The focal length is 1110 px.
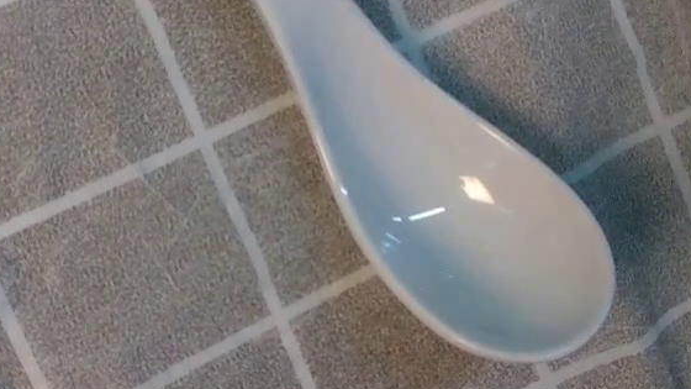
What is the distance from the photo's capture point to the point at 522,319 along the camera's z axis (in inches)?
8.57

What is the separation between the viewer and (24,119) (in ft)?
0.677

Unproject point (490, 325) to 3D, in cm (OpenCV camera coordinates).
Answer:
(2.7, 2.5, 21.5)

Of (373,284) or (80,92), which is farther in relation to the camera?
(373,284)

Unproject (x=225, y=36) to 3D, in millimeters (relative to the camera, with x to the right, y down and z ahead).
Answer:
(-24, -31, 219)

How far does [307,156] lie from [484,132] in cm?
3.5

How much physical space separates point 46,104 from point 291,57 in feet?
0.156

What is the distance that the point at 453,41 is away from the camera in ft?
0.772

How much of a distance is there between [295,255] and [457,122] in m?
0.042

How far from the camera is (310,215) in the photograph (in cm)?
22.6

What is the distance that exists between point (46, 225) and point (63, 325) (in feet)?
0.064

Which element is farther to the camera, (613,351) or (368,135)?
(613,351)

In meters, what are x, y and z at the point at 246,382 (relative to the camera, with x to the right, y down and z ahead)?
(-0.020, 0.038, 0.222)

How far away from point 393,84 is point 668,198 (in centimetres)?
7.3

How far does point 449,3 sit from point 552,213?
49 millimetres

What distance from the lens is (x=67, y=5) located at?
0.685ft

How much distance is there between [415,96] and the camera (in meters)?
0.223

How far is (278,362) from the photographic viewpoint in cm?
22.4

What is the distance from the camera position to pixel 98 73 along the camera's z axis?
0.691ft

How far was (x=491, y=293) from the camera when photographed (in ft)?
0.724
